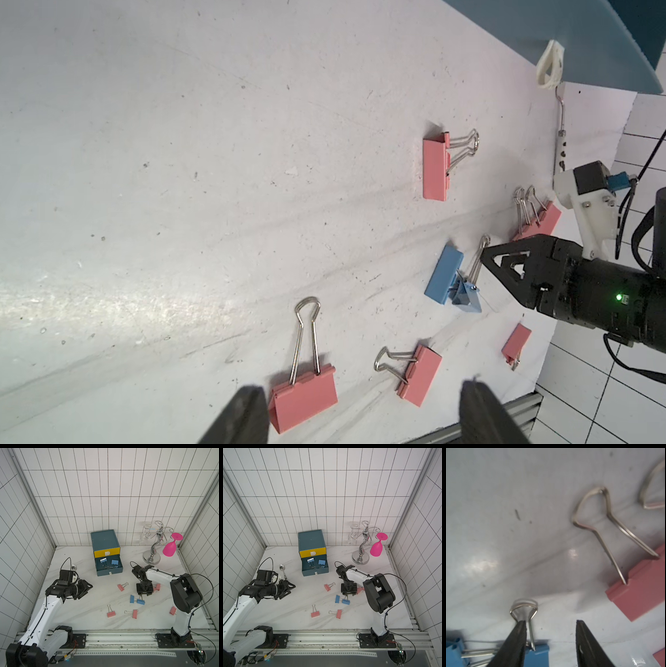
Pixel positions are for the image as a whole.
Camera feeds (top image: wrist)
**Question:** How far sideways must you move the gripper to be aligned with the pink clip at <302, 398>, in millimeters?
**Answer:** left 35 millimeters

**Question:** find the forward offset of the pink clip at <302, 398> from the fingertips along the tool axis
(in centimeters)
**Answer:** 12.0 centimeters

